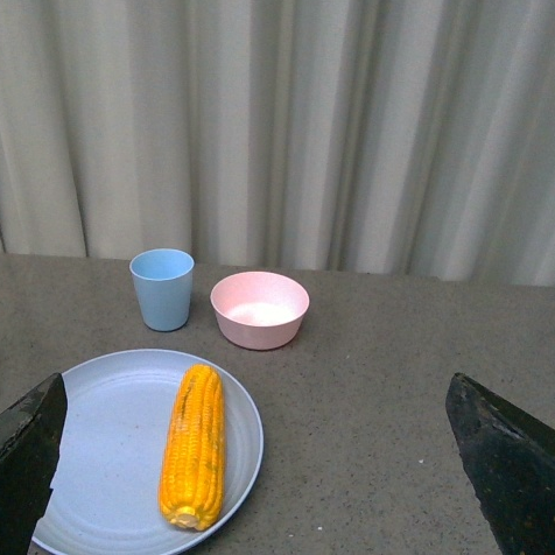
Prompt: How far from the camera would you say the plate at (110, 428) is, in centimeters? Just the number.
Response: 43.6

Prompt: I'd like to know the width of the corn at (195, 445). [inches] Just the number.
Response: 1.9

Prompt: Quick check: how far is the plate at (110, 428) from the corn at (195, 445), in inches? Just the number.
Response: 4.2

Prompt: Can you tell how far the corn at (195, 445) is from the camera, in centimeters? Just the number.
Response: 36.7

